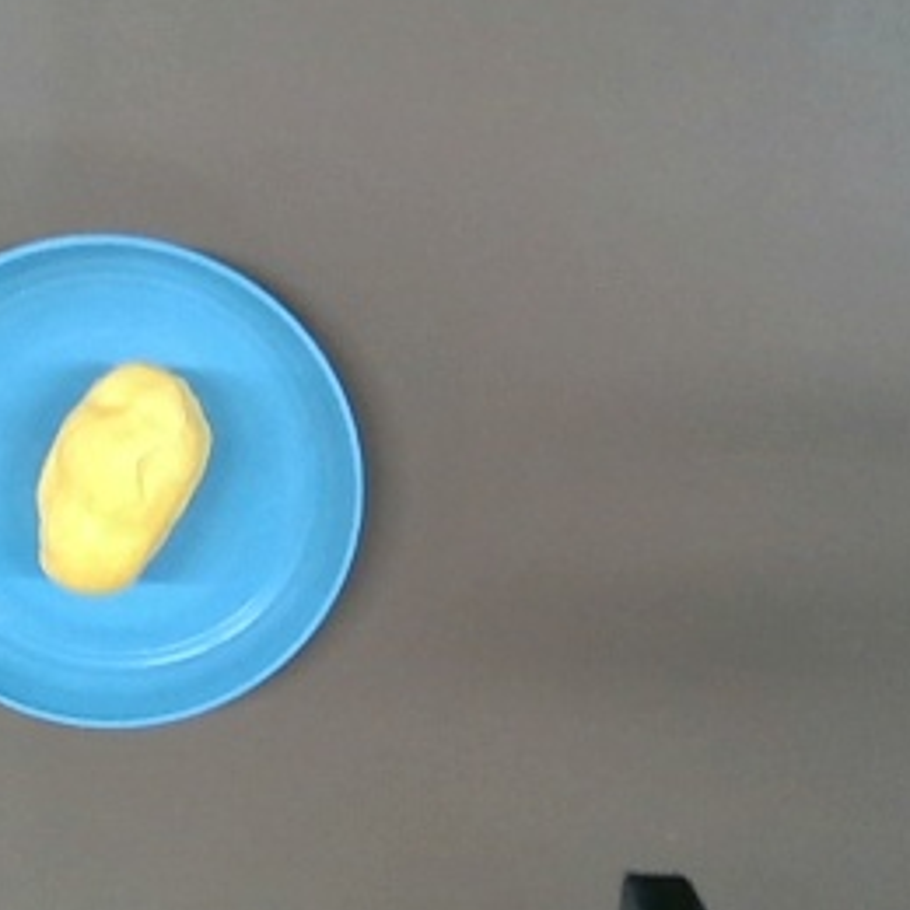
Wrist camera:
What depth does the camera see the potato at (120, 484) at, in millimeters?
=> It's about 487 mm away.
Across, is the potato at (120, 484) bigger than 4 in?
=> no
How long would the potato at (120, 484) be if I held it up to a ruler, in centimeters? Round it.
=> I'd guess 9 cm.
